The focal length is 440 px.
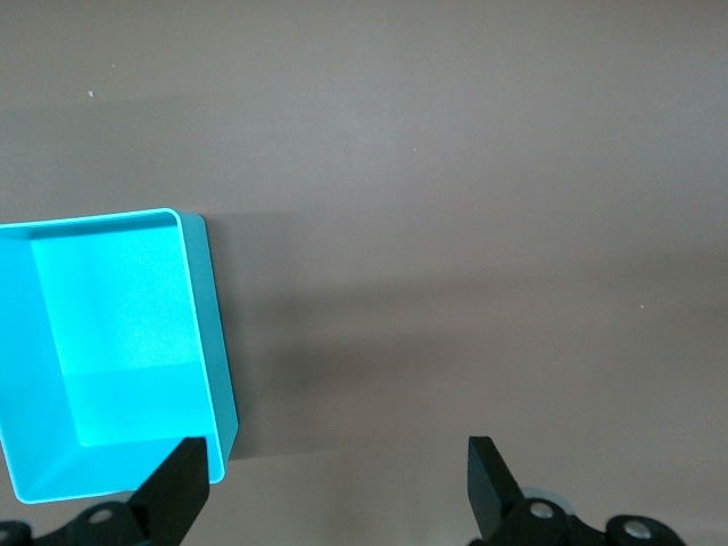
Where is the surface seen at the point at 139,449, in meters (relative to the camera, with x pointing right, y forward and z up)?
(-0.310, 0.594, -0.233)

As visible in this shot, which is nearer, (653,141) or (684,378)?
(653,141)

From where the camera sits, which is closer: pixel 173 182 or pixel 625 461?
pixel 173 182

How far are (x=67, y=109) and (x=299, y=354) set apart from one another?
0.414 meters

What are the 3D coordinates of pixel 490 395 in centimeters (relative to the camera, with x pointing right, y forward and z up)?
(17.1, 61.0, -16.3)

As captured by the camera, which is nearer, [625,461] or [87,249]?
[87,249]

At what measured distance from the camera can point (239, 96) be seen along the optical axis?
0.529 meters

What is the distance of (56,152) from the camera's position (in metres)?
0.536

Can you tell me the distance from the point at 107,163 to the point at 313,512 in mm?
550

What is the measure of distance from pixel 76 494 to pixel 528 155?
2.232 feet

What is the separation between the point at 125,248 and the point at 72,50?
23.8cm

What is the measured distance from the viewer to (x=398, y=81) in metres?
0.530

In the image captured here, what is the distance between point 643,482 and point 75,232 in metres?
0.860

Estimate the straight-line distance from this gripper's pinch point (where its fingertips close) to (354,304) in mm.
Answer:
418

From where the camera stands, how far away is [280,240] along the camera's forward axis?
56.3 centimetres

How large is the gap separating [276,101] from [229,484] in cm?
52.4

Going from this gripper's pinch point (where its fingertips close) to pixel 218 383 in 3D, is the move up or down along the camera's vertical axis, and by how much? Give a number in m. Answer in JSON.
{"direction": "down", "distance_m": 0.067}

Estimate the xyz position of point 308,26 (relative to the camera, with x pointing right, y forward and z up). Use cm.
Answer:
(-6.9, 51.7, 29.7)

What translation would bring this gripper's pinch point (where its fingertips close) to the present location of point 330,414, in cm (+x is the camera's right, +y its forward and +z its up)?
(-4.1, 44.6, -12.7)

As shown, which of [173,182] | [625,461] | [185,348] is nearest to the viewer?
[173,182]

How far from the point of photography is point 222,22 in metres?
0.513

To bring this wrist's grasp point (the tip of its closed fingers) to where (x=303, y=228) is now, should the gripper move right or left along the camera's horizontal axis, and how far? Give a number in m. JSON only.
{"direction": "left", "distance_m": 0.071}

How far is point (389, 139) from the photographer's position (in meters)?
0.543

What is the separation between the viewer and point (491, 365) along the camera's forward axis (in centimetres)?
60.2

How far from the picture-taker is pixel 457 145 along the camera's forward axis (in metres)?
0.546

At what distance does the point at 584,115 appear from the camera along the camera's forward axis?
0.543 m

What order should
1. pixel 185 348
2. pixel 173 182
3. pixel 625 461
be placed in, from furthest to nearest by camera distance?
pixel 625 461 → pixel 185 348 → pixel 173 182
